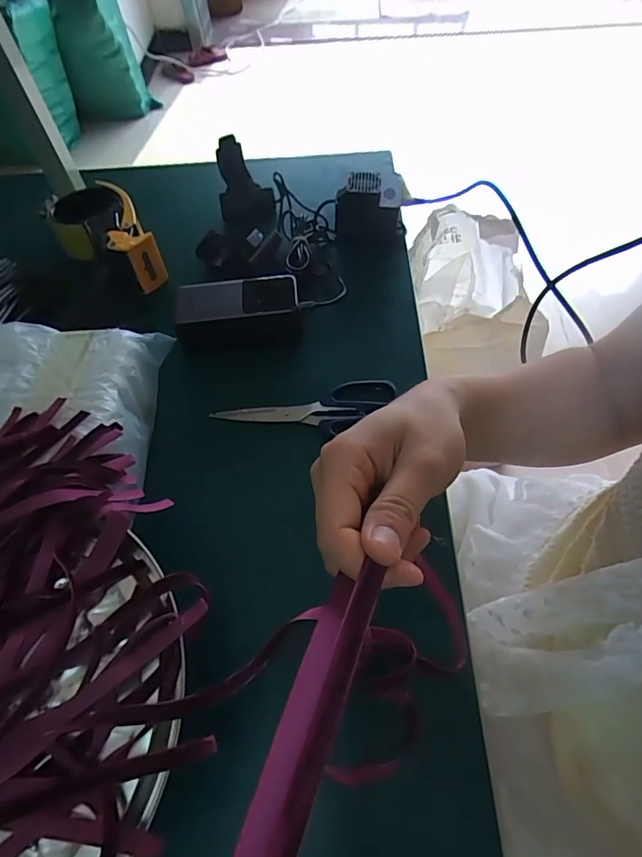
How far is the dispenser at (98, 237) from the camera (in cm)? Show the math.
Edges: (82, 188), (146, 295)
True size ~ 15.1 cm
Size in pixels = sqrt((146 - 82)**2 + (295 - 188)**2) = 125 px
Focal length ~ 480 px
Depth = focal length * true size / size in pixels = 480 * 15.1 / 125 = 58.0 cm
